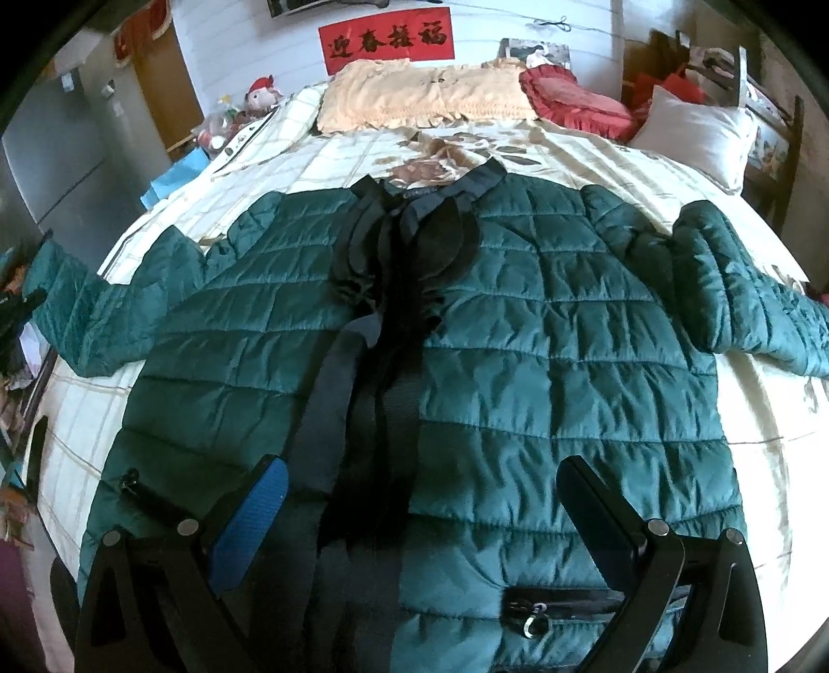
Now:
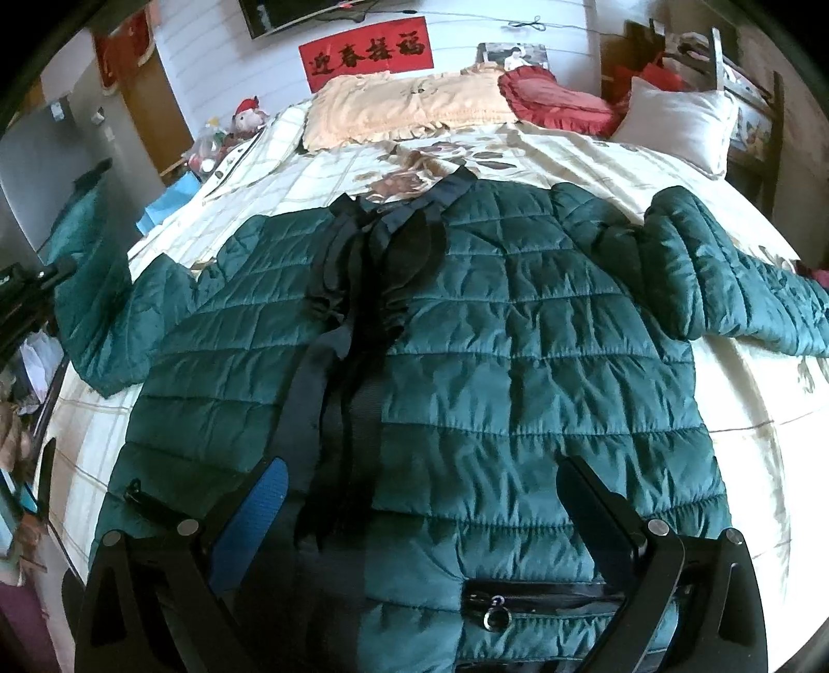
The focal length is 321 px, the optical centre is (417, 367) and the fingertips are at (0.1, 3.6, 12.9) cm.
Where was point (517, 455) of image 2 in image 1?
[558, 460]
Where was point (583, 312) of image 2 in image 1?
[618, 318]
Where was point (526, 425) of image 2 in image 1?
[567, 429]
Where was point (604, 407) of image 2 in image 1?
[639, 414]
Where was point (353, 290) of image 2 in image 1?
[385, 276]
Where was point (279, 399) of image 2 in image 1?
[302, 388]
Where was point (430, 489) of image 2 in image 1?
[473, 493]
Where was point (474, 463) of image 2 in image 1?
[518, 467]
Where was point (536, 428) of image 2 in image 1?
[576, 432]
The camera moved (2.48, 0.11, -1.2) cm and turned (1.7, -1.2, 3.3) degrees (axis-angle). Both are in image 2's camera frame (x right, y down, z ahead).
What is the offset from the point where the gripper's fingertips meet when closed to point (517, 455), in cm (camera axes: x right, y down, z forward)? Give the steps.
In image 1: (558, 460)
Lens distortion: too large to triangulate
Depth by eye ≈ 14.8 cm
Right of the camera ≈ 4.9 cm
Down from the camera ≈ 4.3 cm
Offset = (right, down, depth) - fingertips = (4.9, 4.3, 14.8) - (0.1, 3.6, 12.9) = (4.8, 0.7, 1.9) cm
Between the fingers? no
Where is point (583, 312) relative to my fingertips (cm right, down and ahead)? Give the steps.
In image 1: (618, 318)
Lens distortion: too large to triangulate
Depth by eye ≈ 19.0 cm
Right of the camera ≈ 11.0 cm
Down from the camera ≈ -3.6 cm
Offset = (right, down, depth) - fingertips = (11.0, -3.6, 19.0) - (0.1, 3.6, 12.9) = (10.9, -7.2, 6.1) cm
Between the fingers? no
